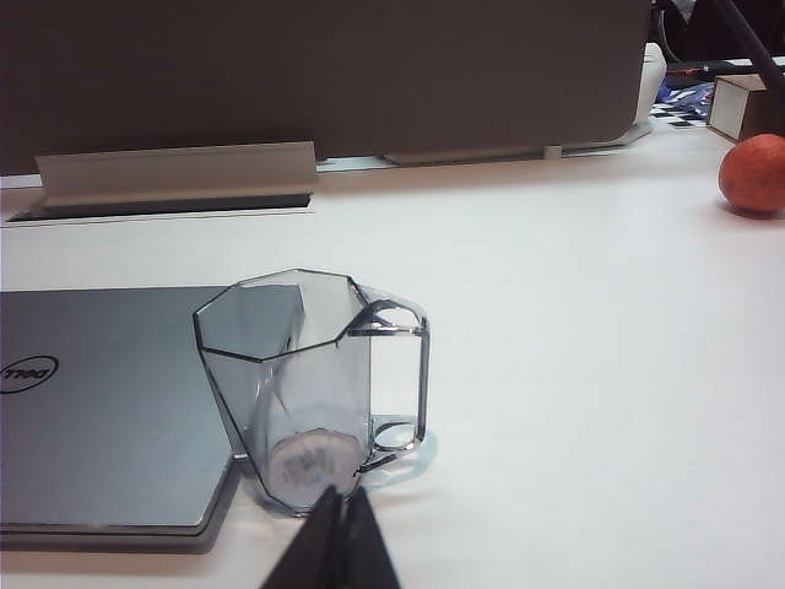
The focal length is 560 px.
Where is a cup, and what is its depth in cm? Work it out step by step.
Position in the image: (285, 336)
Endpoints: (290, 270), (361, 474)
Size in pixels = sqrt((361 - 290)^2 + (474 - 270)^2) = 216 px
True size ≈ 11.1 cm
Distance = focal length * true size / size in pixels = 560 * 11.1 / 216 = 28.8 cm
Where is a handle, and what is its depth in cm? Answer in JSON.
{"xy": [366, 325], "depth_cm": 24.3}
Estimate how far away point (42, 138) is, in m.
0.739
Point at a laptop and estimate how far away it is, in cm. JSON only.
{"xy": [118, 457], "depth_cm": 29.8}
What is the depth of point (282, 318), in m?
0.304
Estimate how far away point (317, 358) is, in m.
0.233
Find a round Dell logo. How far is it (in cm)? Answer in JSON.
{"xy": [22, 374], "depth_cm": 36.5}
